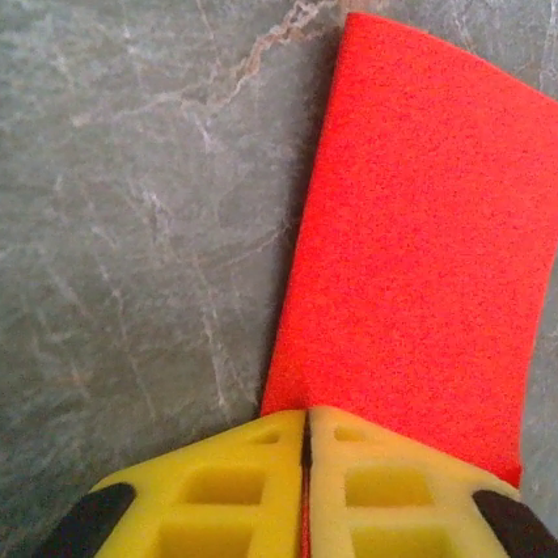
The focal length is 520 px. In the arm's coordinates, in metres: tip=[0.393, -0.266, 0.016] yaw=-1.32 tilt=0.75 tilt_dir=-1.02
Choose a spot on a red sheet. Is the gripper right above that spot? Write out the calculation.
Red sheet: at (449, 165)
Where the gripper would land: (296, 431)
Gap right in the image ≈ 0.033 m
Gap up in the image ≈ 0.046 m
Image right, in the arm's axes = (cos(yaw), sin(yaw)) = (cos(-1.32), sin(-1.32)) = (0.248, -0.969)
Image up, in the arm's axes = (-sin(yaw), cos(yaw)) = (0.969, 0.248)
Move = gap right × image right + gap up × image up = 0.033 × (0.248, -0.969) + 0.046 × (0.969, 0.248) = (0.053, -0.021) m
New position = tip + move = (0.393, -0.266) + (0.053, -0.021) = (0.446, -0.287) m
Length of the move = √(0.053² + (-0.021)²) = 0.057 m
Lined up (within 0.02 m)? 0.057 ≥ 0.02, so no
